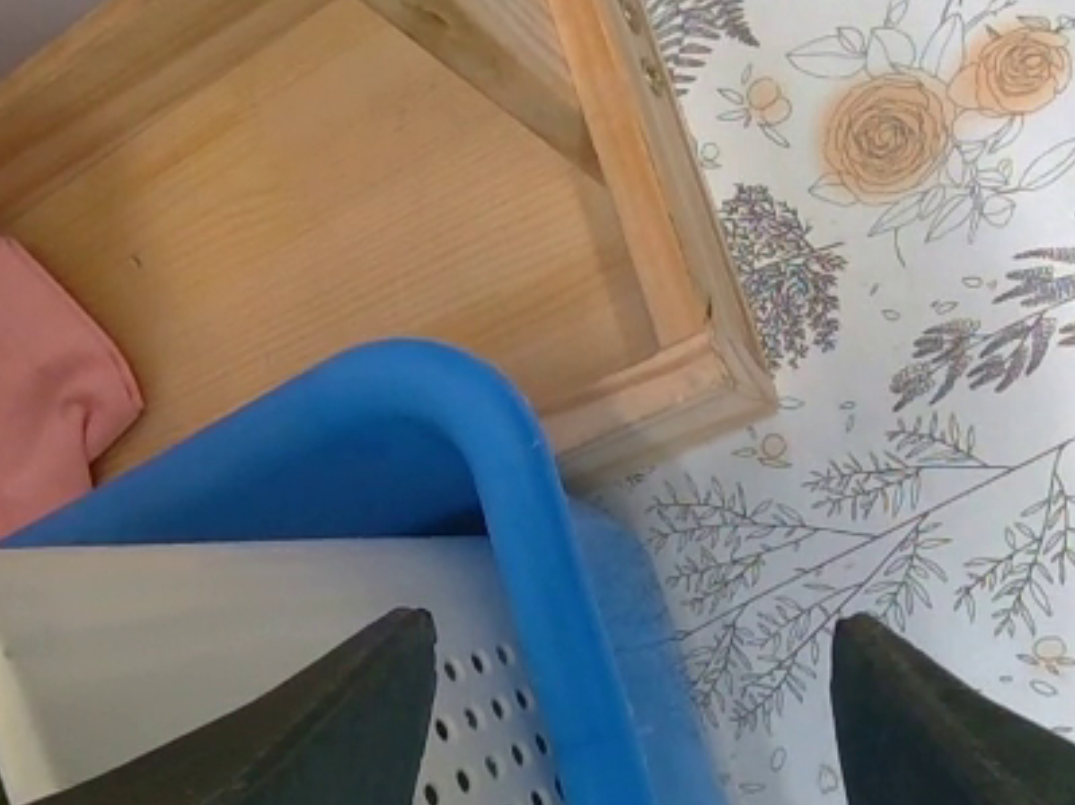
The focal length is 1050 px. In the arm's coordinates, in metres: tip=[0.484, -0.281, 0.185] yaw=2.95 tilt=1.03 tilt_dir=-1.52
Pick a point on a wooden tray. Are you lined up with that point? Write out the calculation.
Wooden tray: pixel (351, 125)
Where the gripper would land, going straight down: (862, 622)
Offset right in the picture ≈ -0.190 m
Offset up in the picture ≈ 0.189 m
Picture right, in the arm's axes = (cos(yaw), sin(yaw)) = (cos(2.95), sin(2.95)) = (-0.982, 0.190)
Picture up, in the arm's axes = (-sin(yaw), cos(yaw)) = (-0.190, -0.982)
Move = offset right × picture right + offset up × picture up = -0.190 × (-0.982, 0.190) + 0.189 × (-0.190, -0.982) = (0.151, -0.222) m
Goal = tip + move = (0.484, -0.281) + (0.151, -0.222) = (0.635, -0.503) m
Distance to move = √(0.151² + (-0.222)²) = 0.268 m
Lined up (within 0.02 m)? 0.268 ≥ 0.02, so no
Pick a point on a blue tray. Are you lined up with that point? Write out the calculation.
Blue tray: pixel (397, 440)
Where the gripper would land, going straight down: (862, 622)
Offset right in the picture ≈ -0.084 m
Offset up in the picture ≈ 0.043 m
Picture right, in the arm's axes = (cos(yaw), sin(yaw)) = (cos(2.95), sin(2.95)) = (-0.982, 0.190)
Picture up, in the arm's axes = (-sin(yaw), cos(yaw)) = (-0.190, -0.982)
Move = offset right × picture right + offset up × picture up = -0.084 × (-0.982, 0.190) + 0.043 × (-0.190, -0.982) = (0.074, -0.058) m
Goal = tip + move = (0.484, -0.281) + (0.074, -0.058) = (0.558, -0.339) m
Distance to move = √(0.074² + (-0.058)²) = 0.094 m
Lined up (within 0.02 m)? 0.094 ≥ 0.02, so no
